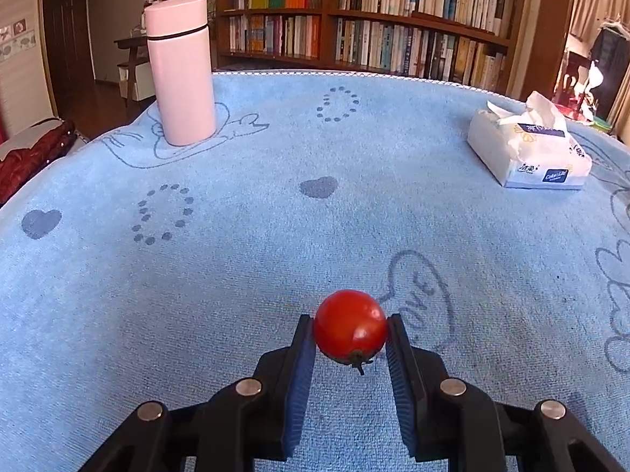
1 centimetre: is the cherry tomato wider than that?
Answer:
Yep.
